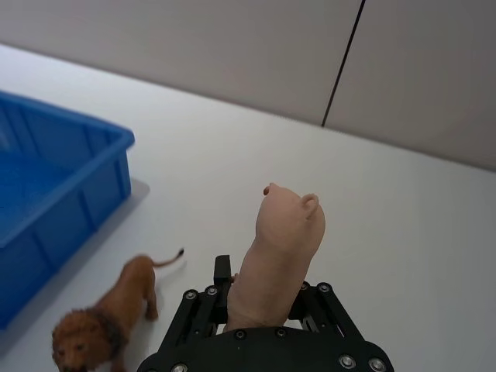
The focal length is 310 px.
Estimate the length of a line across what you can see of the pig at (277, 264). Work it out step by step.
Physical size ≈ 2.7 cm
Edges: (246, 254), (305, 274)
Apparent size = √((305 - 246)² + (274 - 254)²) = 62 px
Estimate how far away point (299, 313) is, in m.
0.14
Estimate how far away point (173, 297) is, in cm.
24.0
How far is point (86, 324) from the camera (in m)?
0.15
